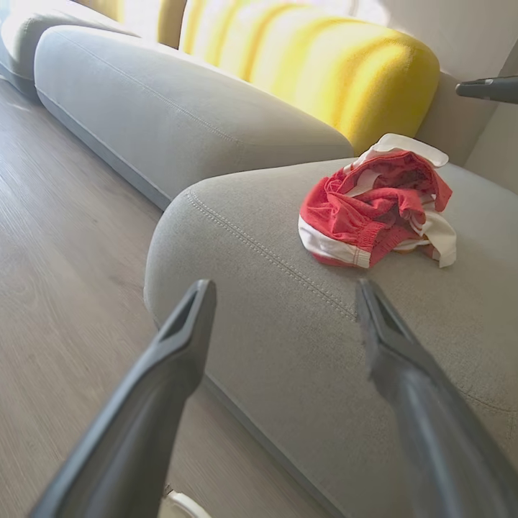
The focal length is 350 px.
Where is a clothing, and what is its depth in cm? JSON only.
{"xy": [371, 209], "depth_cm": 41.9}
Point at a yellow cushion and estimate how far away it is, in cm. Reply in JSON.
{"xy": [349, 69], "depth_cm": 108.7}
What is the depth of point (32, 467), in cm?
43.1
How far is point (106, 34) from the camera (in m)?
1.20
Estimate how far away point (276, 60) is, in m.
1.25
